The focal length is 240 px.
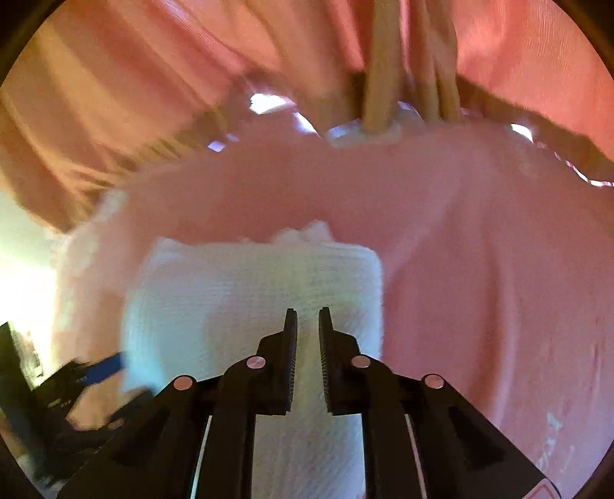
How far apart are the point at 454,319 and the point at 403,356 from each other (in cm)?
6.2

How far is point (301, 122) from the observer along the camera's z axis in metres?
0.370

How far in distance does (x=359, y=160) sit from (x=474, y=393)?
31.1 centimetres

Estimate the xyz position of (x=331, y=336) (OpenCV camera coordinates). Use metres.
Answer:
(0.010, 0.034, 0.099)

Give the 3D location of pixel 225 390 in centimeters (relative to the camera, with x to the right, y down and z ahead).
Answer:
(-2.6, 4.1, 6.2)

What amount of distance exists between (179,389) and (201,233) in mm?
282

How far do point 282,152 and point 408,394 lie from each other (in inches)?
14.17

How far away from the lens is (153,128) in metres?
0.307

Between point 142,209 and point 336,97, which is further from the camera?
point 142,209

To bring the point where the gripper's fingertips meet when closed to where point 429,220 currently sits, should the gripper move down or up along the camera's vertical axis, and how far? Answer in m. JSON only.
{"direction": "up", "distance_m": 0.079}

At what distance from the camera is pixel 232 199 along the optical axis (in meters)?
0.325

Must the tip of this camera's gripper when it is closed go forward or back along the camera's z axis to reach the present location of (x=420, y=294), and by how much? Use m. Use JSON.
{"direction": "forward", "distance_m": 0.077}

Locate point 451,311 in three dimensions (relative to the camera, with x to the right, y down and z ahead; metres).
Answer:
(0.136, 0.051, 0.190)

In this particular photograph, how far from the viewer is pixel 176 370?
0.155 meters

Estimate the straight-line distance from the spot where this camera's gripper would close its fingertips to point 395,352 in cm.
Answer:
10.7

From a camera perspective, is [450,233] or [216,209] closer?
[450,233]

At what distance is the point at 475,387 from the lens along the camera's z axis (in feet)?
0.488

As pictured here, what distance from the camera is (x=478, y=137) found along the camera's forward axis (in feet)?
0.898

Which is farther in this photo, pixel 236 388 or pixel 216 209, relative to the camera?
pixel 216 209

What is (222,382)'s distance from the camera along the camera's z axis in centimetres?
6.6

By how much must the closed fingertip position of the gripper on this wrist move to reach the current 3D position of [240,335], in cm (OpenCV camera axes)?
(-4.9, 1.9, 2.8)

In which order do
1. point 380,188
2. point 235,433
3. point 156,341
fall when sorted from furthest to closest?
point 380,188, point 156,341, point 235,433

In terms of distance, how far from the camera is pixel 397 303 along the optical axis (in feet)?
0.682

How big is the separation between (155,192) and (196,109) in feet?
0.635

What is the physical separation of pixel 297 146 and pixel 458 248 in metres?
0.274

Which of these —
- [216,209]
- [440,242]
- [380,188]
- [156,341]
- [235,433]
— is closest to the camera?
[235,433]

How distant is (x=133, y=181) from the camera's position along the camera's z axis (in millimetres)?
429
